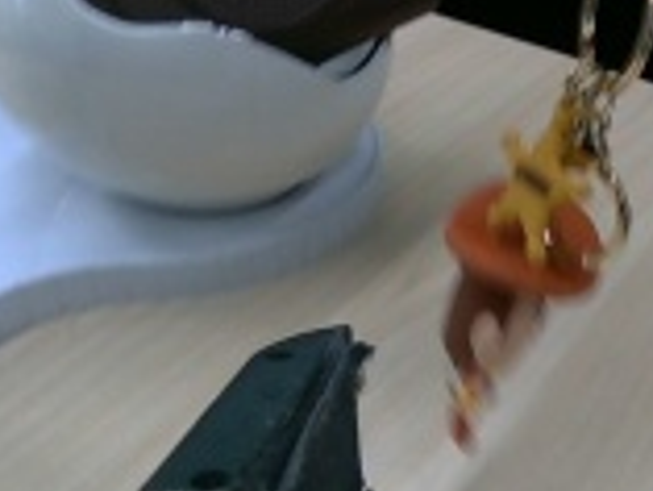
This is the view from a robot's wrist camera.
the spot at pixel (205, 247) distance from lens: 31.7 centimeters
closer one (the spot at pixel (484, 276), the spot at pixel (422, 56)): the spot at pixel (484, 276)
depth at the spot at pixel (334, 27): 29.5 centimeters
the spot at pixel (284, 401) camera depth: 8.5 centimeters
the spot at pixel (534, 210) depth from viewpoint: 19.5 centimeters
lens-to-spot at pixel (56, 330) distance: 30.6 centimeters
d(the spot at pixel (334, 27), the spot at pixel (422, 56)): 18.9 centimeters
